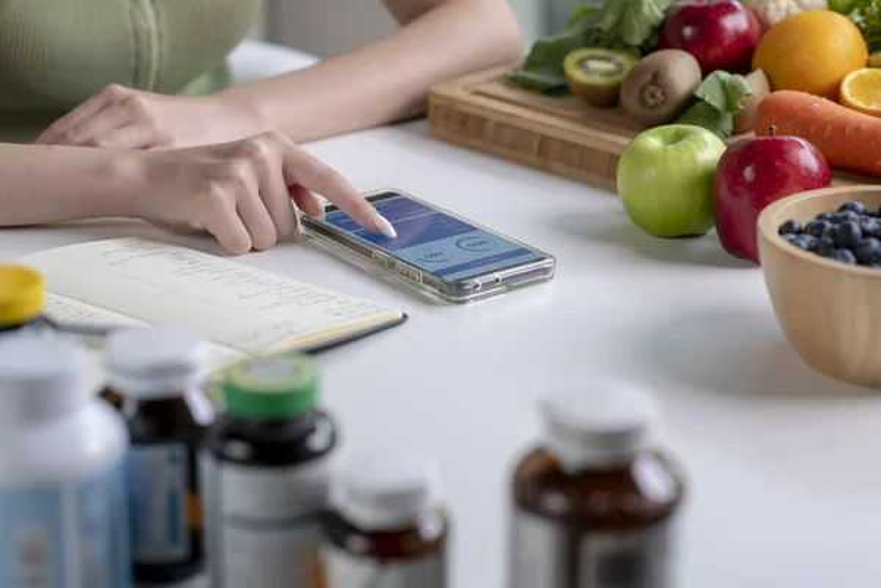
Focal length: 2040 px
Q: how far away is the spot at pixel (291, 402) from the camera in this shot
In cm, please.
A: 76.1 centimeters
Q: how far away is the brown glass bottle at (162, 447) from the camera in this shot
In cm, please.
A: 79.3 centimeters
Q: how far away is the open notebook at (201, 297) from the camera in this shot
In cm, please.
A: 106.1 centimeters
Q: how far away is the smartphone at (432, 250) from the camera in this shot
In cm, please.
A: 112.9 centimeters
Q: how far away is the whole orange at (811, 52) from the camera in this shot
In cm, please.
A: 128.8 centimeters
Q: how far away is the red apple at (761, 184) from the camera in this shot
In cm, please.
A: 113.1 centimeters
